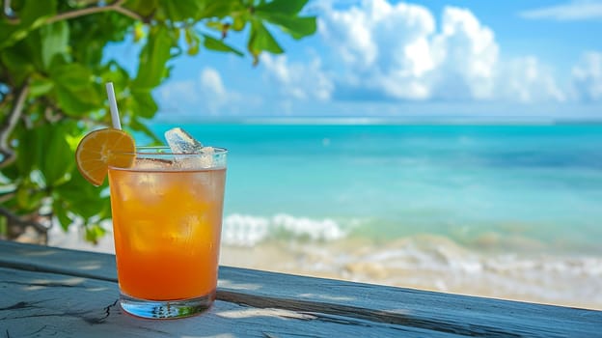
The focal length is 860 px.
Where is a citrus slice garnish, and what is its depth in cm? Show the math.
Position in the image: (103, 154)
Opposite edges: (77, 168), (131, 138)
Span in the image = sqrt((131 - 77)**2 + (168 - 138)**2) = 62 px
True span ~ 4.5 cm
Distance from the camera = focal length * true span / span in the image = 860 * 4.5 / 62 = 62.4 cm
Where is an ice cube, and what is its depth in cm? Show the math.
Position in the image: (188, 150)
Opposite edges: (165, 132), (210, 166)
Span in the image = sqrt((210 - 165)**2 + (166 - 132)**2) = 56 px
True span ~ 4.2 cm
Distance from the camera = focal length * true span / span in the image = 860 * 4.2 / 56 = 64.5 cm
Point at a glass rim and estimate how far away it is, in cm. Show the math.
Position in the image: (169, 151)
Opposite edges: (116, 152), (227, 151)
Span in the image = sqrt((227 - 116)**2 + (152 - 151)**2) = 111 px
True span ~ 8.2 cm
Distance from the camera = focal length * true span / span in the image = 860 * 8.2 / 111 = 63.5 cm
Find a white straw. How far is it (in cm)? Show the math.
Position in the image: (113, 106)
Opposite edges: (108, 82), (118, 128)
Span in the image = sqrt((118 - 108)**2 + (128 - 82)**2) = 47 px
True span ~ 3.6 cm
Distance from the camera = focal length * true span / span in the image = 860 * 3.6 / 47 = 65.9 cm
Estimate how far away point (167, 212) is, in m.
0.62
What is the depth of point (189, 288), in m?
0.62
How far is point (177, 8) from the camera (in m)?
0.92
